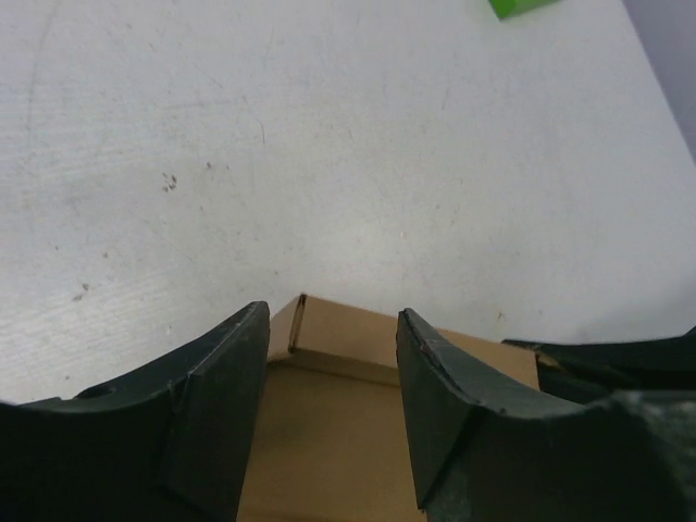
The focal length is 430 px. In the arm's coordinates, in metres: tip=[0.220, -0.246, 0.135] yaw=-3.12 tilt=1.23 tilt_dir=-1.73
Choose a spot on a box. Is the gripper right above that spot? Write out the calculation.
Box: at (330, 461)
Spot straight below the gripper: (295, 329)
Offset right in the image ≈ 0.053 m
Offset up in the image ≈ -0.064 m
Image right, in the arm's axes = (cos(yaw), sin(yaw)) = (cos(-3.12), sin(-3.12)) = (-1.000, -0.022)
Image up, in the arm's axes = (-sin(yaw), cos(yaw)) = (0.022, -1.000)
Move = offset right × image right + offset up × image up = 0.053 × (-1.000, -0.022) + (-0.064) × (0.022, -1.000) = (-0.054, 0.063) m
New position = tip + move = (0.220, -0.246) + (-0.054, 0.063) = (0.166, -0.183) m
Length of the move = √((-0.054)² + 0.063²) = 0.083 m
Lined up (within 0.02 m)? 0.083 ≥ 0.02, so no
